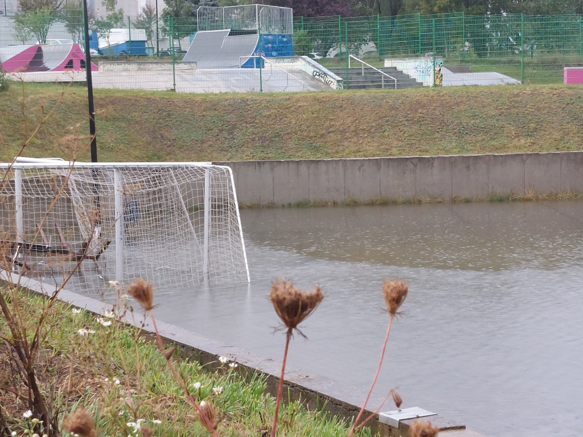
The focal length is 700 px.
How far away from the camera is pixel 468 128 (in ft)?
72.8

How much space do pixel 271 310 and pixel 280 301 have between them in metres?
6.67

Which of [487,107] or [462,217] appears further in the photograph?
[487,107]

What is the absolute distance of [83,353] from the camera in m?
4.42

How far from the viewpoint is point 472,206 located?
1838 cm

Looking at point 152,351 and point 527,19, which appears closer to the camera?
point 152,351

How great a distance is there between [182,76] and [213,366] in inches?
910

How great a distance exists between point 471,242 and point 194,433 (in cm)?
1037

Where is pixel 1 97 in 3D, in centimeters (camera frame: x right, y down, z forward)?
(-923, -385, 2233)

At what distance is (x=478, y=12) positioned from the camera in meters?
47.8

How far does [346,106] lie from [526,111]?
5863mm

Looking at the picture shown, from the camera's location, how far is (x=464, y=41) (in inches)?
1079

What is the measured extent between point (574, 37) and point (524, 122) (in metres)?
6.90

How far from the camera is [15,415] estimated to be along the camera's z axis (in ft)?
12.7

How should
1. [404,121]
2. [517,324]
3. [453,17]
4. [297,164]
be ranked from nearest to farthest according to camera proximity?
[517,324]
[297,164]
[404,121]
[453,17]

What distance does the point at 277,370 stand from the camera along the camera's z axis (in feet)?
15.9

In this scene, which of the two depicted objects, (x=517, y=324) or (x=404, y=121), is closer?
(x=517, y=324)

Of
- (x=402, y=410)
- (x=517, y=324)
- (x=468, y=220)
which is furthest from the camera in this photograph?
(x=468, y=220)

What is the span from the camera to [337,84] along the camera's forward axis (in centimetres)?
2727

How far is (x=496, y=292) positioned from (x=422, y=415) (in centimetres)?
578

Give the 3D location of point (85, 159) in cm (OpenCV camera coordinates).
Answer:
(-582, -168, 1986)

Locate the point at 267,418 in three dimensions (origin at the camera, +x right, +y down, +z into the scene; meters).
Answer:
(-0.13, 1.14, 3.99)

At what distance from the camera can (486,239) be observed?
528 inches
